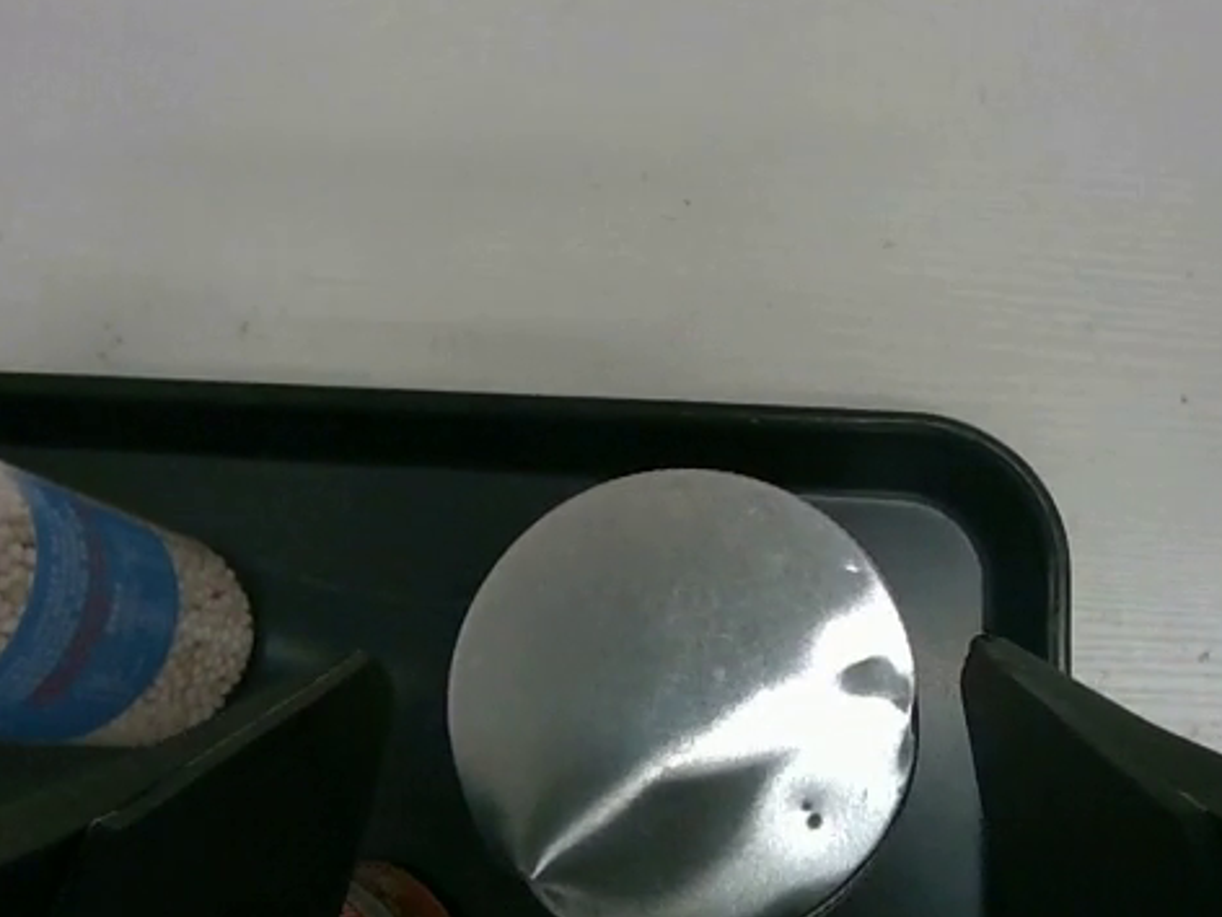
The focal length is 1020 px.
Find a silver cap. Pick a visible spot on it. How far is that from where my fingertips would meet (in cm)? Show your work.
Where the fingertips would meet: pixel (671, 670), depth ≈ 14.9 cm
Silver cap: pixel (682, 711), depth ≈ 13.7 cm
Forward = object depth − fingertip depth = 13.7 − 14.9 = -1.2 cm
Right of the fingertips ≈ 0.2 cm
Down from the fingertips ≈ 0.4 cm
Distance = √(forward² + right² + down²) = √((-1.2)² + 0.2² + 0.4²) = 1.3 cm
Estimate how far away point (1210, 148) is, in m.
0.30
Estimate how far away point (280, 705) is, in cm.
11.7
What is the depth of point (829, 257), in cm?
29.8
